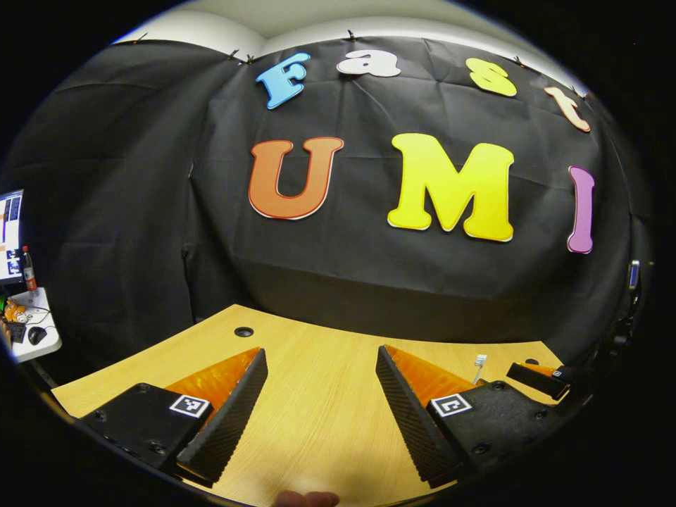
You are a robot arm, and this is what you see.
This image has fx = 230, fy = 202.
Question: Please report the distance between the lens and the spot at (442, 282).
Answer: 60 centimeters

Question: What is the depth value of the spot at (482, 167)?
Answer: 53 centimeters

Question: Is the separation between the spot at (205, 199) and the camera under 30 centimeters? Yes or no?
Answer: no

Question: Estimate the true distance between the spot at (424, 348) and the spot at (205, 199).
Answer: 90 centimeters

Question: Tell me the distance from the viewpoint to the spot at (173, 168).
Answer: 60 centimeters

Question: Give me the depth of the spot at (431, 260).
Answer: 60 centimeters

